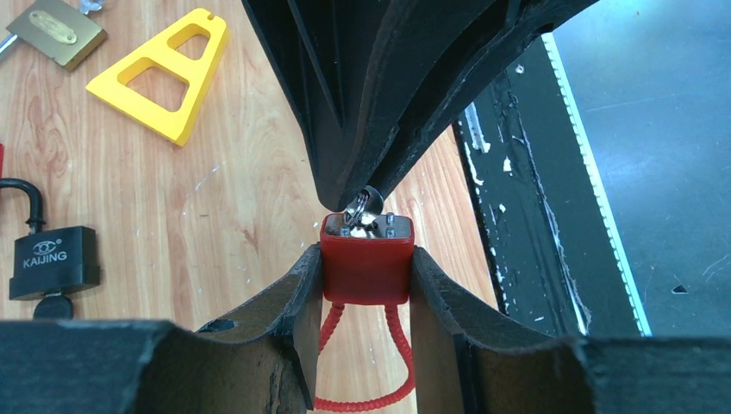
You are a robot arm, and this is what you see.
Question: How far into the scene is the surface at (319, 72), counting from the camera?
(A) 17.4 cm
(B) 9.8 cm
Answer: (B) 9.8 cm

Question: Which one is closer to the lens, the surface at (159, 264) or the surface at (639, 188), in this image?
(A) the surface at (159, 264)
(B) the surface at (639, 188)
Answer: (A) the surface at (159, 264)

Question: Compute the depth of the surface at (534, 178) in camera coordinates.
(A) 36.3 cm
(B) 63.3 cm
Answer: (A) 36.3 cm

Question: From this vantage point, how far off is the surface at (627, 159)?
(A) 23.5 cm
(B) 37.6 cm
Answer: (B) 37.6 cm

